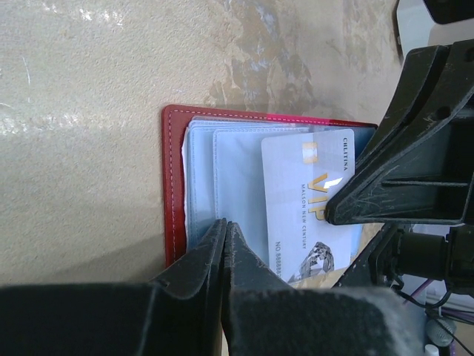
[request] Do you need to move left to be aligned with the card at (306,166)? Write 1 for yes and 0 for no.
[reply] 0
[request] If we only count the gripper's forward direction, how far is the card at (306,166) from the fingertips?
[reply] About 2.5 centimeters
